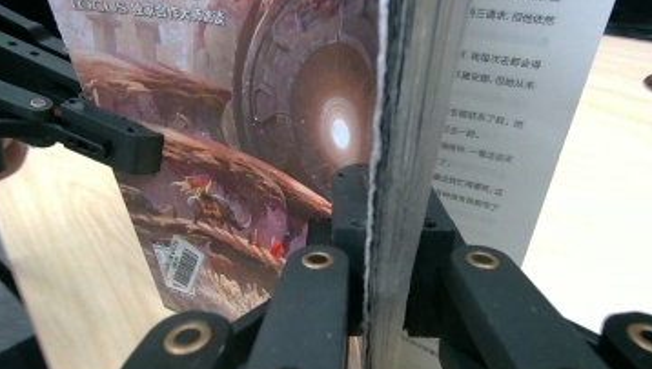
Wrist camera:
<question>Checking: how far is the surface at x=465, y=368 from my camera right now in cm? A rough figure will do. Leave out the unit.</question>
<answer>7</answer>
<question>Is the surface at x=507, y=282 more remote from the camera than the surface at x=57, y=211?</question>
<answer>nope</answer>
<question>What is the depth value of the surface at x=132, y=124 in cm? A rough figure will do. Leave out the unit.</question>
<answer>17</answer>
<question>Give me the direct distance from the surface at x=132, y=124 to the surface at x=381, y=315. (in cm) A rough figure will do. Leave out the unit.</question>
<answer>14</answer>
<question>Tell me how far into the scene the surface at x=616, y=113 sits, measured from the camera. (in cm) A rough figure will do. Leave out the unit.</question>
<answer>34</answer>
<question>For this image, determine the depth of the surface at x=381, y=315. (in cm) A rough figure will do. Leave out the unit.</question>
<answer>8</answer>
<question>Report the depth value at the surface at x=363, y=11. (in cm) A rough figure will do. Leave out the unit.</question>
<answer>9</answer>
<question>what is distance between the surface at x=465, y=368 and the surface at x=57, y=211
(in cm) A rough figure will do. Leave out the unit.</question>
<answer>41</answer>
